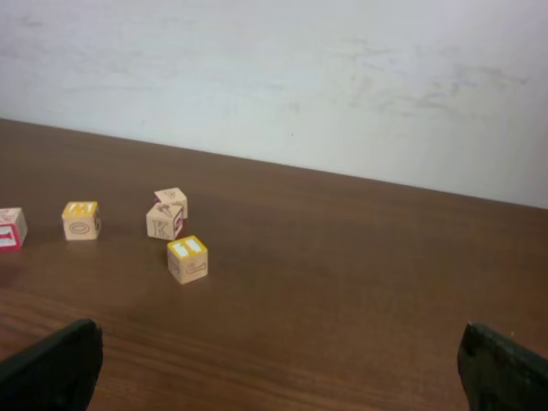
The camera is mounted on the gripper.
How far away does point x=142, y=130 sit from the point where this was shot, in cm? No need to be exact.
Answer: About 67 cm
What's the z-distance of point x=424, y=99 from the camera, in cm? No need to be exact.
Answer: About 56 cm
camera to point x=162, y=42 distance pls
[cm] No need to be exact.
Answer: About 59 cm
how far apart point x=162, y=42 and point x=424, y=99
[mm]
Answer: About 420 mm
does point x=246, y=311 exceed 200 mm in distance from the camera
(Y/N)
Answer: Y
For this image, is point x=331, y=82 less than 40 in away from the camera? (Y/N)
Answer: Y
